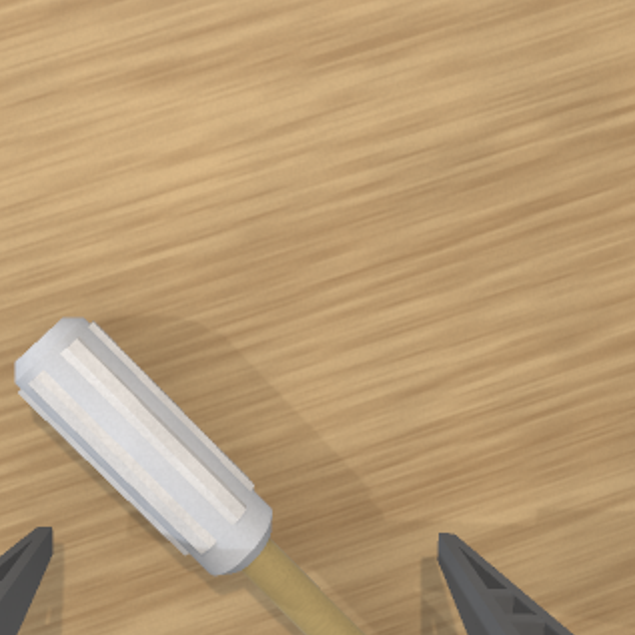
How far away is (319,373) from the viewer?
176 millimetres

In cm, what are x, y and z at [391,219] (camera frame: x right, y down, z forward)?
(1.7, -2.3, 17.3)

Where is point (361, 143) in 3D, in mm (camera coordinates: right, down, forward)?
(10, -40, 169)

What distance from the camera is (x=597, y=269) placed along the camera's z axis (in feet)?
0.60

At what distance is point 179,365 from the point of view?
17.0 cm

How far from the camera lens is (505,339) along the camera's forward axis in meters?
0.18

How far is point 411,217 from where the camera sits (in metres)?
0.17

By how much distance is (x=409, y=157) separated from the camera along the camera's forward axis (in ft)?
0.56

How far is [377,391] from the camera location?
7.05 inches

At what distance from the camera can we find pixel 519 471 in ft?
0.62

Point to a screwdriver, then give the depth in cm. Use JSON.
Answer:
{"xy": [205, 505], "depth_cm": 15.6}
